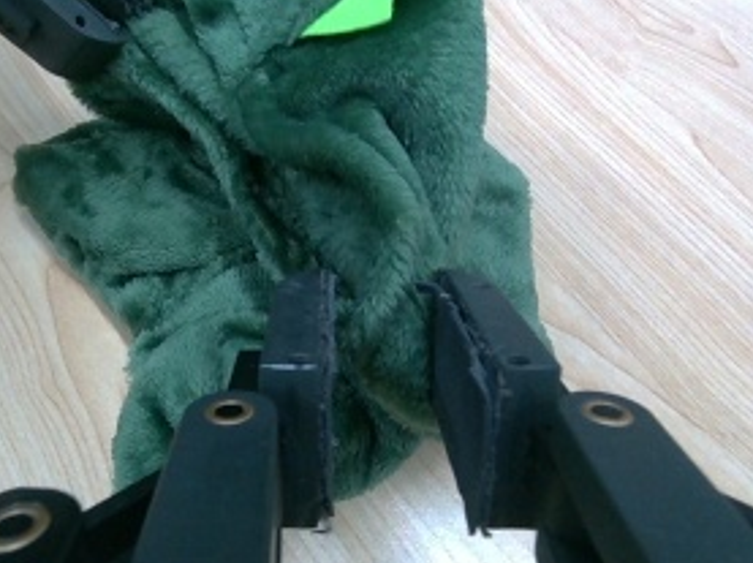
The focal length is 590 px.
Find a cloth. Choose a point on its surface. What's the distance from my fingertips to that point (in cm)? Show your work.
Where the fingertips would meet: pixel (376, 325), depth: about 11.2 cm
Cloth: pixel (281, 153), depth: about 12.4 cm
Forward = object depth - fingertip depth = 12.4 - 11.2 = 1.2 cm
Right of the fingertips: about -1.9 cm
Down from the fingertips: about -3.5 cm
Straight-line distance = sqrt(forward^2 + right^2 + down^2) = sqrt(1.2^2 + (-1.9)^2 + (-3.5)^2) = 4.2 cm
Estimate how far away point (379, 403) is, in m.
0.12
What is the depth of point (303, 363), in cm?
7.7
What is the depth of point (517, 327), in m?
0.08
